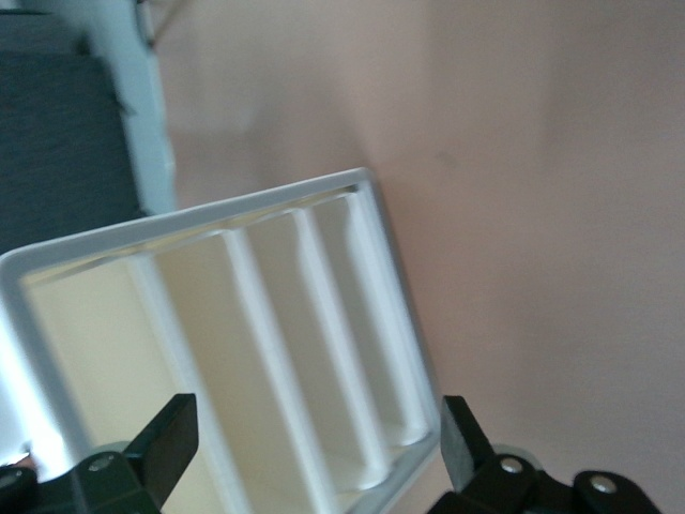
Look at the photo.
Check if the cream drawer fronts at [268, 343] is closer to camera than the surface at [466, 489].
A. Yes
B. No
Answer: B
